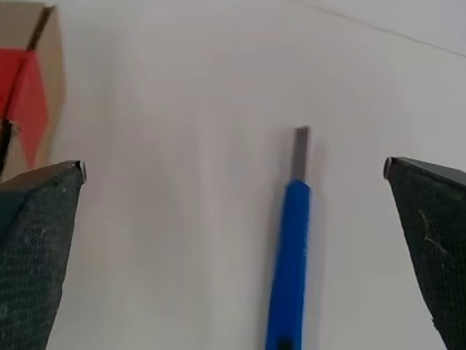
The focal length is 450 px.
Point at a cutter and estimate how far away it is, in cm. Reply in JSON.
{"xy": [291, 254], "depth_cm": 21.1}
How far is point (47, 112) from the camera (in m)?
0.249
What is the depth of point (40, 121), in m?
0.234
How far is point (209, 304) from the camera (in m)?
0.201
